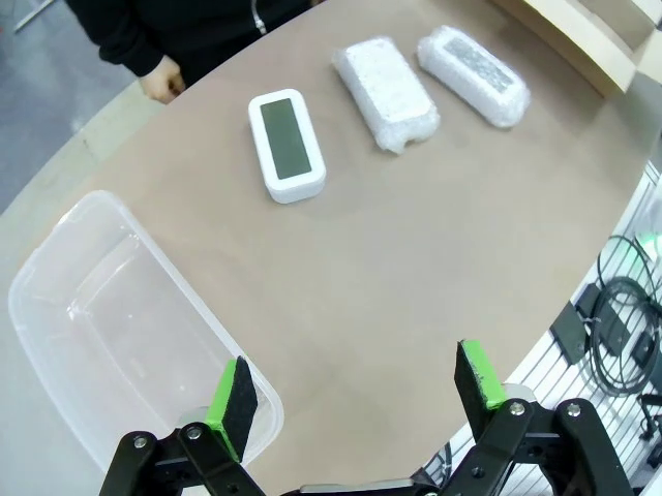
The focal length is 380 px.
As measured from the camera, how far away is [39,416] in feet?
1.289

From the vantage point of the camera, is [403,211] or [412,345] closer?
[412,345]

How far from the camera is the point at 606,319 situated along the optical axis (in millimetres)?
560

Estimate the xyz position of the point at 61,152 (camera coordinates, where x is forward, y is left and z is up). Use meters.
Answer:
(1.425, 1.288, 0.480)

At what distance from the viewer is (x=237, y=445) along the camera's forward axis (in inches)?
4.19

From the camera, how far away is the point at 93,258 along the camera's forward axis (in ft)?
1.387

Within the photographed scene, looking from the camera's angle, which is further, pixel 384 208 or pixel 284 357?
pixel 384 208

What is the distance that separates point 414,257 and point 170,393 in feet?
1.131

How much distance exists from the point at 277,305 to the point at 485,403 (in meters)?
0.353

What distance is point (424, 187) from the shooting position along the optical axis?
467mm

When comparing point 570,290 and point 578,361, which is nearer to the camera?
point 570,290

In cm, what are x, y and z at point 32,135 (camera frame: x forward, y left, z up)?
(143.9, 155.1, 60.8)

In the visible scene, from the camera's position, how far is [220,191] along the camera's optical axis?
463 millimetres

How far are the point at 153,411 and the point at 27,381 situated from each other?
0.759 ft

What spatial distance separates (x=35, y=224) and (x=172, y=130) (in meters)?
1.428

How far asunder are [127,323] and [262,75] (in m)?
0.393

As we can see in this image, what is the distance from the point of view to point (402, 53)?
20.22 inches

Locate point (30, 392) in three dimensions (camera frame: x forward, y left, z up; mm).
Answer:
(400, 446, -208)

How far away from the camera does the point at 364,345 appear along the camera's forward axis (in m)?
0.427

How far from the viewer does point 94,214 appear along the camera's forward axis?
1.216 ft

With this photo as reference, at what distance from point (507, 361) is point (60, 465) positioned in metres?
0.645

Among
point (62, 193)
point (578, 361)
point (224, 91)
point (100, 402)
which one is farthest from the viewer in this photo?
point (62, 193)

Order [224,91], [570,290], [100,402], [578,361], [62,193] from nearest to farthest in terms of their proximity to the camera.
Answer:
1. [100,402]
2. [570,290]
3. [224,91]
4. [578,361]
5. [62,193]
